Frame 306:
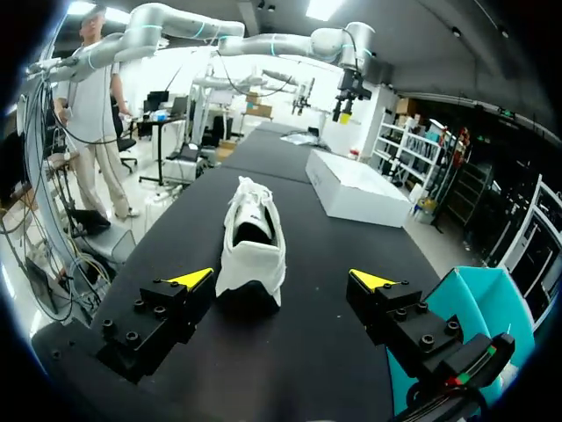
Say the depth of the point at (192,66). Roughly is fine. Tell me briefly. Around 302 centimeters.
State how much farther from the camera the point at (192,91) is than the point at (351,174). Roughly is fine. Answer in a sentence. It's 102 centimeters deeper.
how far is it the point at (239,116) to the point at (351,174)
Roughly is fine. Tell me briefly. Close to 403 centimeters.
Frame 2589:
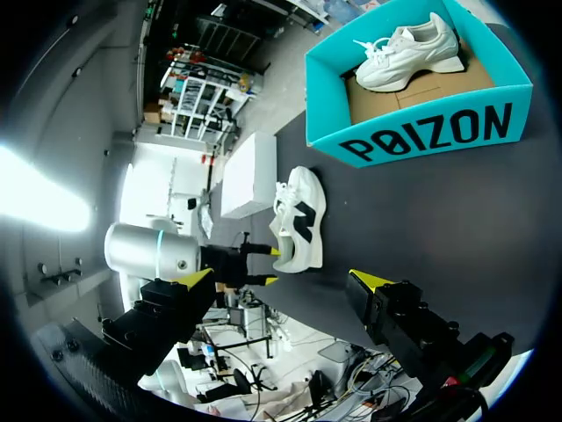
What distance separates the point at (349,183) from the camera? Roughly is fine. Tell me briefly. Somewhere near 42 centimeters.
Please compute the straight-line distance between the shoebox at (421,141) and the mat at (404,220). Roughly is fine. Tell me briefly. 15 centimeters
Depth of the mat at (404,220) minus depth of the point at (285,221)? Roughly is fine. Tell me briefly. Estimated -15 centimeters.
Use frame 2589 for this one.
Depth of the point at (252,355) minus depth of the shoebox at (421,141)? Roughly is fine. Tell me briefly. 202 centimeters.
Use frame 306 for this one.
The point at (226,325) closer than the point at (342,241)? yes
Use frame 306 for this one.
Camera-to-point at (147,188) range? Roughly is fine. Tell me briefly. 172 centimeters, roughly.
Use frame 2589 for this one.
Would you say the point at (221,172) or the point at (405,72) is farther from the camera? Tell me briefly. Farther: the point at (221,172)
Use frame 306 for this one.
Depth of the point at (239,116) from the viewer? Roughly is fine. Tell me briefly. About 386 centimeters.
